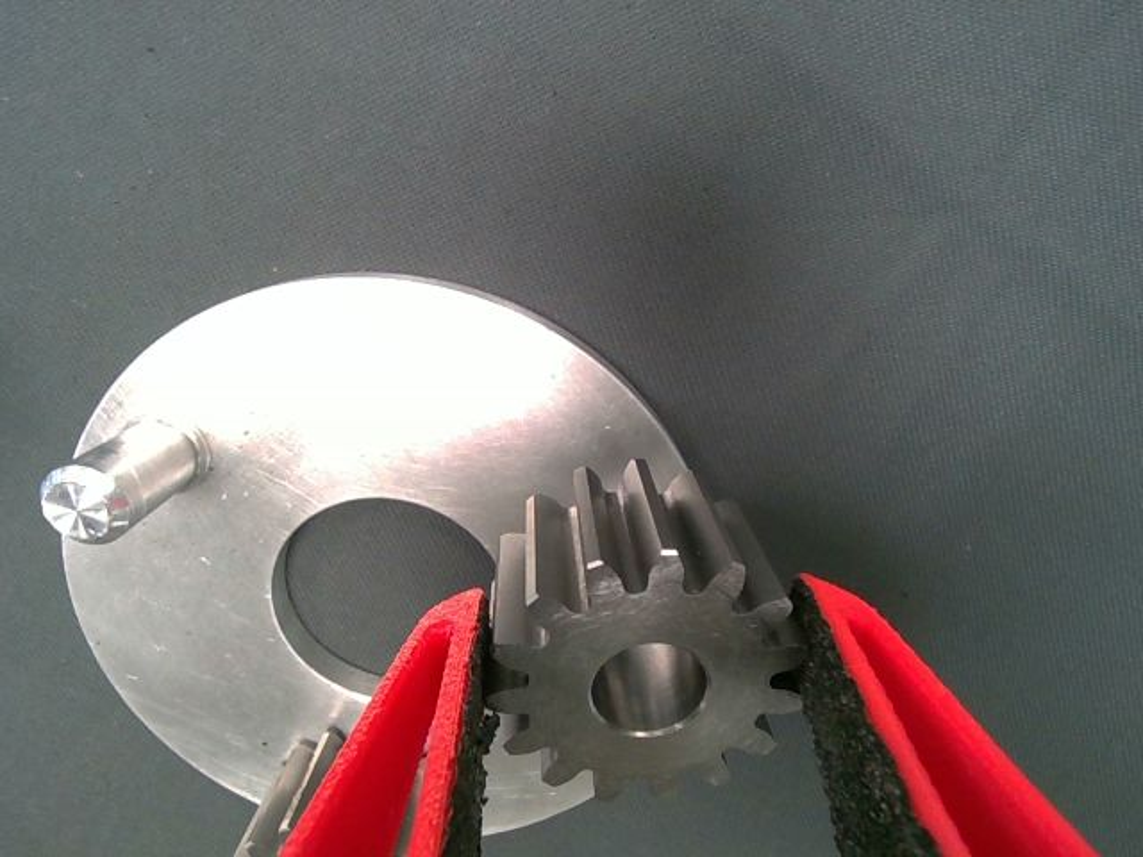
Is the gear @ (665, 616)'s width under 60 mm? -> Yes
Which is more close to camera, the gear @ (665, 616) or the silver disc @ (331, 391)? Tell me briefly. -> The gear is the nearer one.
